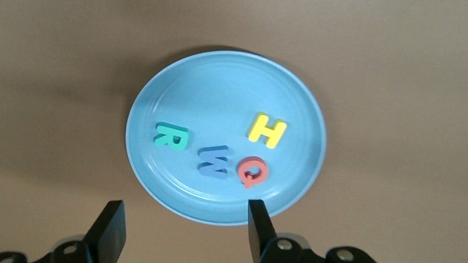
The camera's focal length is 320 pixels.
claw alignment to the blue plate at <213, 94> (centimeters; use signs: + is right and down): [1.9, -4.2]
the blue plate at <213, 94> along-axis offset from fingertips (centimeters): 16.0
